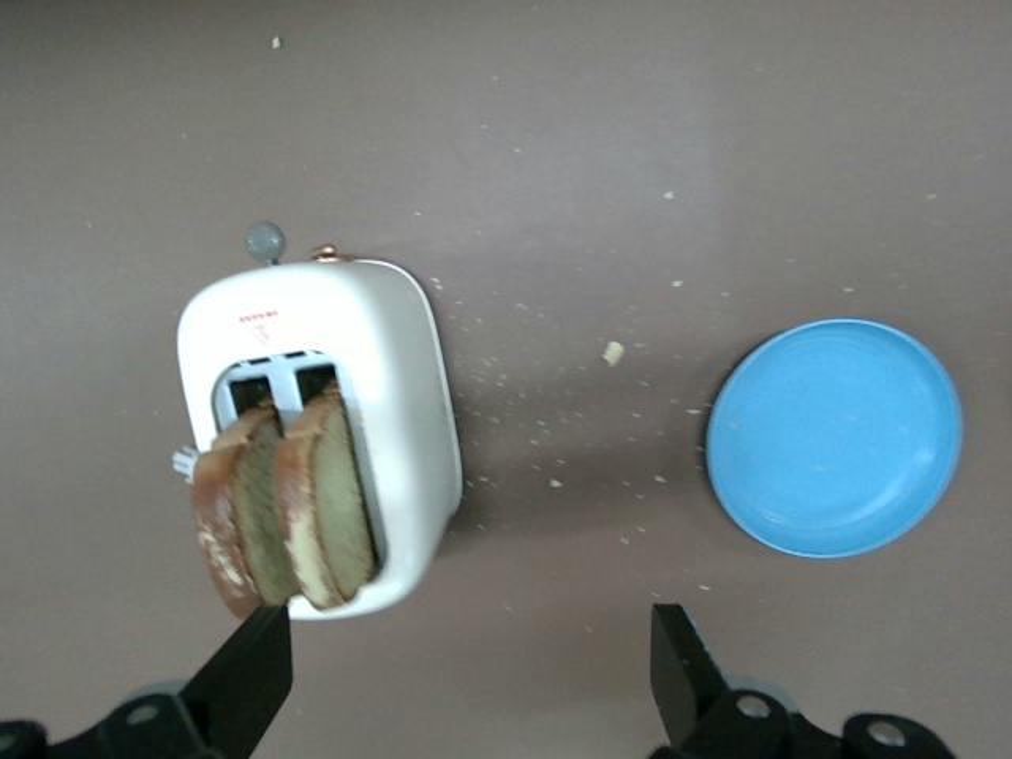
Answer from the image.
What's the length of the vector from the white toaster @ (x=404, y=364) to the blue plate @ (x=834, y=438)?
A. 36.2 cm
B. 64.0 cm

A.

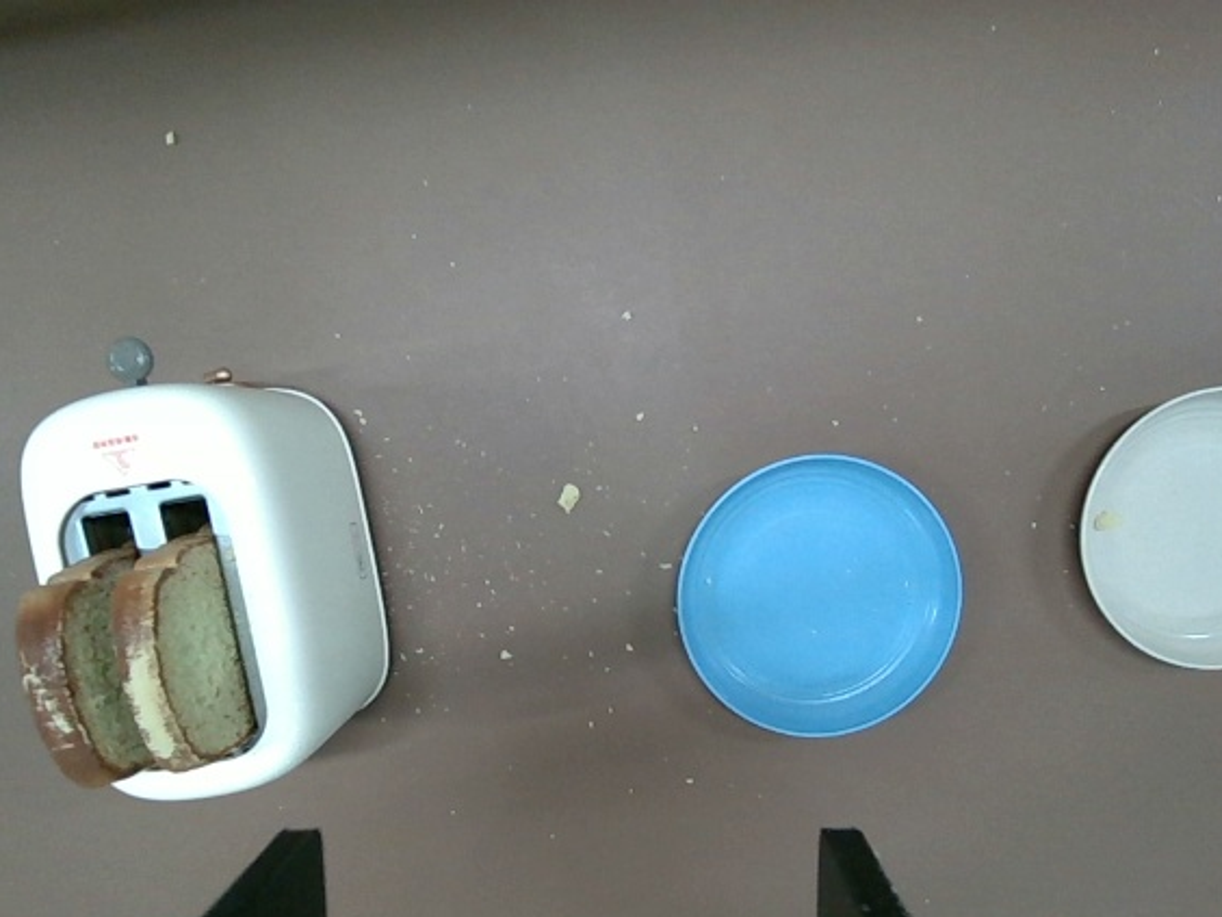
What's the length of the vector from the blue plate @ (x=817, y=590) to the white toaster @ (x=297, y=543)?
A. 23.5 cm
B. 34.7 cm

B.

